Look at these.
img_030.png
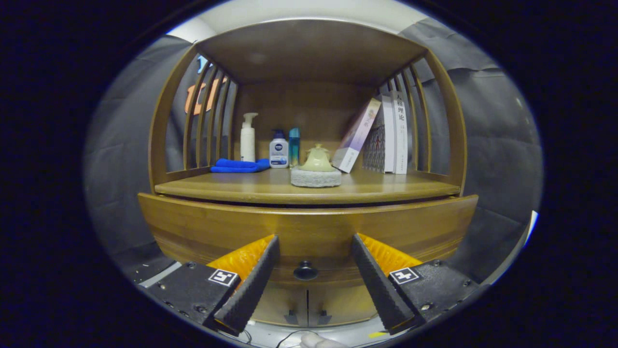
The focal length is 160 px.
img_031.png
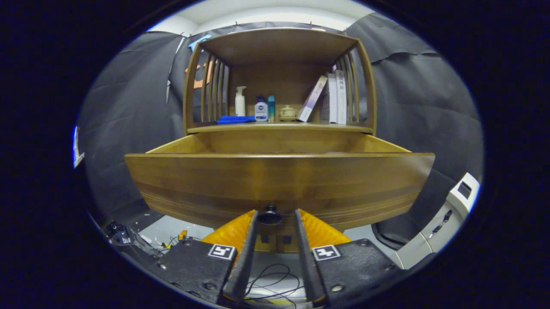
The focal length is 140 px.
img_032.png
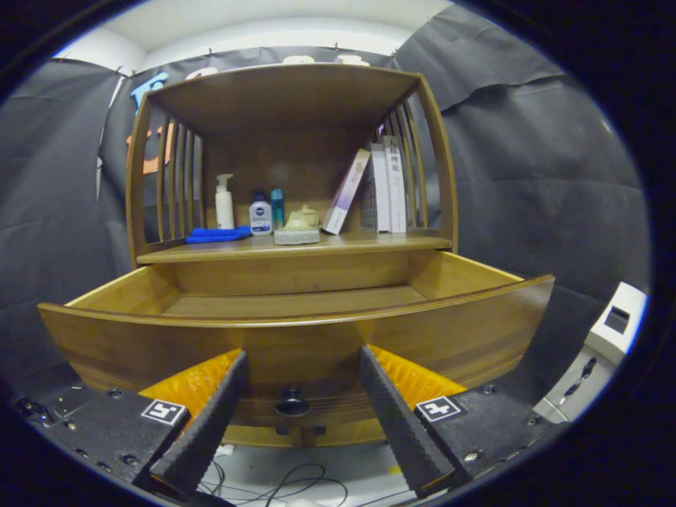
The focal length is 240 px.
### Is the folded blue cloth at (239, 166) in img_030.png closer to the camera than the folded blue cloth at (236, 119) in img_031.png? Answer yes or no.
Yes.

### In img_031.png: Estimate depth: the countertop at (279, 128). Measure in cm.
About 33.9 centimeters.

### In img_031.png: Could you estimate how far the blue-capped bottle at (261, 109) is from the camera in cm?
About 61.3 centimeters.

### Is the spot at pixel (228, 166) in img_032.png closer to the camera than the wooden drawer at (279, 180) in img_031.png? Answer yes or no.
No.

